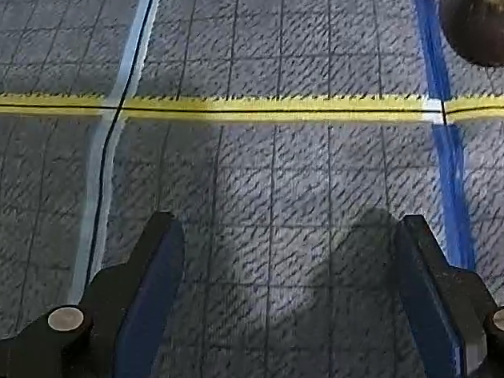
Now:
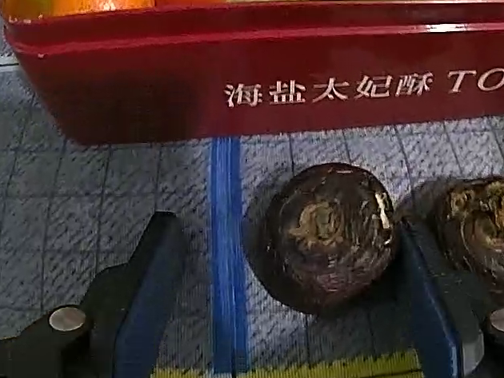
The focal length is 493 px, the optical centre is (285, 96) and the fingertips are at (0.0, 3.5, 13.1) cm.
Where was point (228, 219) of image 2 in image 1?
[426, 5]
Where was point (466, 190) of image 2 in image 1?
out of view
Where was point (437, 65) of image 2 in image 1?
out of view
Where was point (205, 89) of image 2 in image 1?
out of view
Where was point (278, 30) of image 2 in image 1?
out of view
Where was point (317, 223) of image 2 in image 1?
out of view
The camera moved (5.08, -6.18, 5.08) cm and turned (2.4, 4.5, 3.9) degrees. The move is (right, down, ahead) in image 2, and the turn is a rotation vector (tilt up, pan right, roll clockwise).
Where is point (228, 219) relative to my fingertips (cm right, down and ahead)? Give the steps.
Same point in image 1: (426, 5)
Lens distortion: small
Corrected for the turn = (426, 5) rotated by (-2.4, -4.5, -3.9) degrees = (379, 20)
Disparity in y = 20 − 219 = -199 px
Pixels from centre = 20 − 96 = -76 px
Depth = (focal length × move down − pixels from centre × move ahead) ÷ disparity = (493 × (-6.18) − (-76) × 5.08) ÷ (-199) = (-3046.74 − (-386.08)) ÷ (-199) = -2660.66 ÷ (-199) = 13.4 cm
Right of the camera = (x − centre x) × depth ÷ focal length = (228 − 285) × 13.4 ÷ 493 = -1.5 cm
Down from the camera = (y − centre y) × depth ÷ focal length = (219 − 96) × 13.4 ÷ 493 = 3.3 cm
Offset = (right, down, depth) − fingertips = (-1.5, 3.3, 13.4) − (0.0, 3.5, 13.1) = (-1.5, -0.2, 0.3) cm
Would the fingertips close on that exact spot? yes
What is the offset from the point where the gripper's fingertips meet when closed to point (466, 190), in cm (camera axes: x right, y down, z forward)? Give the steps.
Same point in image 1: out of view, so can't triangulate
Estimated depth ≈ 11.7 cm
Right of the camera ≈ 4.6 cm
Down from the camera ≈ 2.4 cm
Offset = (right, down, depth) − fingertips = (4.6, 2.4, 11.7) − (0.0, 3.5, 13.1) = (4.6, -1.1, -1.4) cm
Would the fingertips close on that exact spot? maybe
